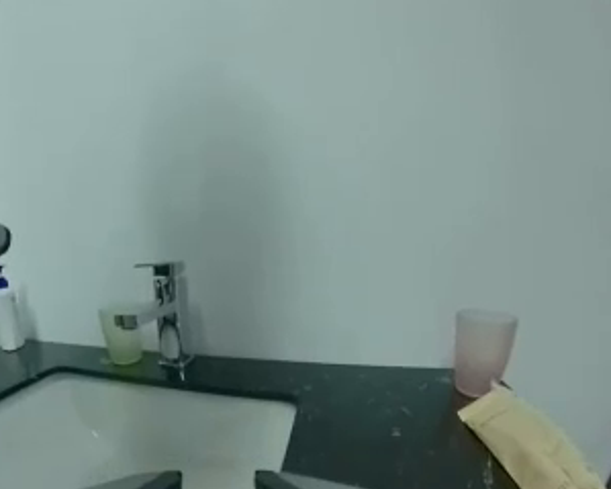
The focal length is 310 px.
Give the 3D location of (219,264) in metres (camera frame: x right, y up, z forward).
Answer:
(-0.144, -0.032, 0.517)

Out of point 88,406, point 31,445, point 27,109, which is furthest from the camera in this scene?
point 27,109

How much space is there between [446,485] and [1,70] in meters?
1.20

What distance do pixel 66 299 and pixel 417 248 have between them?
70.1 cm

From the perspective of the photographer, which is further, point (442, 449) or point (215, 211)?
point (215, 211)

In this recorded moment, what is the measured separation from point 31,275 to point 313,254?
654 millimetres

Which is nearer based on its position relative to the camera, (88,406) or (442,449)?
(442,449)

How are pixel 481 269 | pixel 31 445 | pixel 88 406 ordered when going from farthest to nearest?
pixel 481 269, pixel 88 406, pixel 31 445

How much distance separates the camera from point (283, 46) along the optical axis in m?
0.52

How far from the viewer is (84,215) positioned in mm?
539

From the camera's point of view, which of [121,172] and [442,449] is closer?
[442,449]

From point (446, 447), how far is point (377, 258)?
29.1cm

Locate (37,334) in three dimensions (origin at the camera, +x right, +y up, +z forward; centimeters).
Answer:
(-64.5, -19.3, 54.4)

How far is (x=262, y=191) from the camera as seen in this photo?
0.52 metres

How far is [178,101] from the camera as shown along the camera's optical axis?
20.81 inches

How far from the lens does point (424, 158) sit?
0.50 m

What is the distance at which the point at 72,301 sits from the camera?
0.54 m

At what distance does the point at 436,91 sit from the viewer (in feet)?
1.64

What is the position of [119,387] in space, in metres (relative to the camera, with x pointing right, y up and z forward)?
(-0.281, -0.215, 0.379)

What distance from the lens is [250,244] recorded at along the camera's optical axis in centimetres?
51.4

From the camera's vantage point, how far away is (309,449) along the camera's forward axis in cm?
25.3

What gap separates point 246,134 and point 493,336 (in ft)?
1.50

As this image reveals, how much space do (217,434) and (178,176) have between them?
1.413ft
